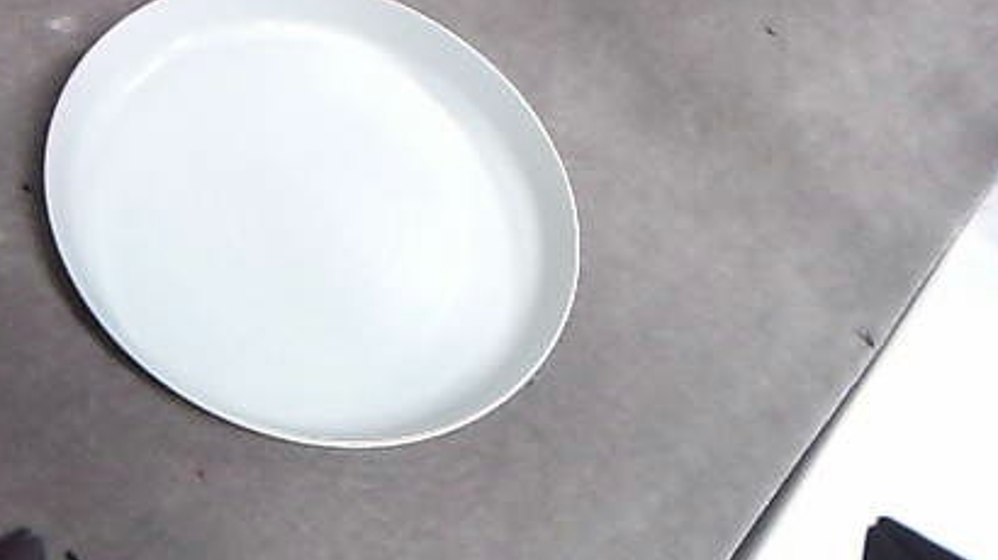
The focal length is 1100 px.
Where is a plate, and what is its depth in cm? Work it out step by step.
Position in the image: (312, 208)
Endpoints: (64, 87), (559, 335)
Size in pixels = √((559 - 64)² + (335 - 87)²) = 554 px
Physical size ≈ 18.8 cm
Distance from the camera = focal length · physical size / size in pixels = 1100 · 18.8 / 554 = 37.3 cm
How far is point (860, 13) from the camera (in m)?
0.568
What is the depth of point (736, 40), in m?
0.524
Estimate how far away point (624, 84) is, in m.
0.484
